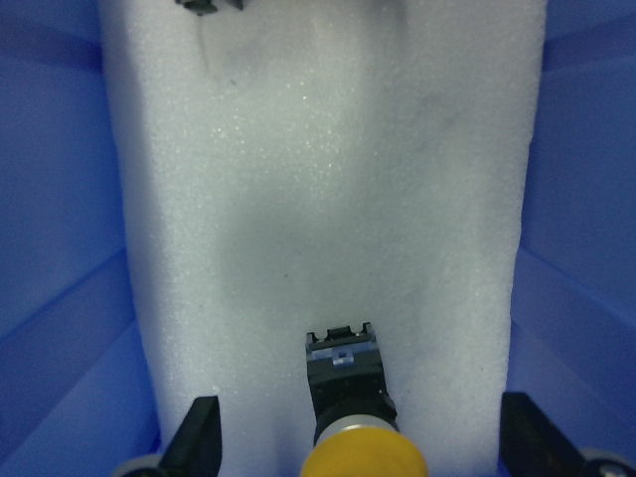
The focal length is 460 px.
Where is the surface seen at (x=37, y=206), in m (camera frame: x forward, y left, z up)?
(0.148, 0.091, 0.011)

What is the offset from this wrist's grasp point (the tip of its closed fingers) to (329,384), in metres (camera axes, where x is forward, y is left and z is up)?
(0.010, 0.009, 0.004)

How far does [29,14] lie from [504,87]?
0.565 ft

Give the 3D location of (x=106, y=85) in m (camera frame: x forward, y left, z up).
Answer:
(0.187, 0.087, 0.063)

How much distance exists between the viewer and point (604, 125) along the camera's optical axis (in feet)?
0.49

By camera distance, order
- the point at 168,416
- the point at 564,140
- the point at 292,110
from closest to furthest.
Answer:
the point at 564,140
the point at 292,110
the point at 168,416

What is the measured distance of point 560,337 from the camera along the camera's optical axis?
17.2 centimetres

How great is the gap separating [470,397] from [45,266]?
0.19 metres

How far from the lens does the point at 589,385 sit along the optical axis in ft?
0.51

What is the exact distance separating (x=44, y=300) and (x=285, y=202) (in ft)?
0.32

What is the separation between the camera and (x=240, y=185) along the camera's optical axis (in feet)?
0.65

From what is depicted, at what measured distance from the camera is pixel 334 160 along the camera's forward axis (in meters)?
0.20

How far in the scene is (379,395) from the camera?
16.7 cm

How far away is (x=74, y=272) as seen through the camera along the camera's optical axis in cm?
16.7

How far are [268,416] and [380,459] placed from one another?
0.349ft

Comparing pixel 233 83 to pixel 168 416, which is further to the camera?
pixel 168 416

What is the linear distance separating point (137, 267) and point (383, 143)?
0.12 metres

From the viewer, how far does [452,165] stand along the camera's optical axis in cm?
19.6

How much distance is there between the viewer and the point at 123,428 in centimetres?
20.2

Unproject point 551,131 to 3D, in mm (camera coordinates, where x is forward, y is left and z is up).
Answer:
(179, -89, 42)

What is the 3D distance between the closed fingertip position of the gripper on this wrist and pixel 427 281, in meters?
0.07

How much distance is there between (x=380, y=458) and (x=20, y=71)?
0.524ft

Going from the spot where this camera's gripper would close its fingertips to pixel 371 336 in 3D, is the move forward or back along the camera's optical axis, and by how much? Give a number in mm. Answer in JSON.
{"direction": "forward", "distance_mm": 41}

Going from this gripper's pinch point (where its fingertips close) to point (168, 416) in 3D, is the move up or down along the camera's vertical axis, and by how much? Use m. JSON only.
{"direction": "down", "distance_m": 0.030}

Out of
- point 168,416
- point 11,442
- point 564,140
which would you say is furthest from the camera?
point 168,416

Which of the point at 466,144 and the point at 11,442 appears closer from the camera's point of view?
the point at 11,442

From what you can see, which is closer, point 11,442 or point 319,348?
point 11,442
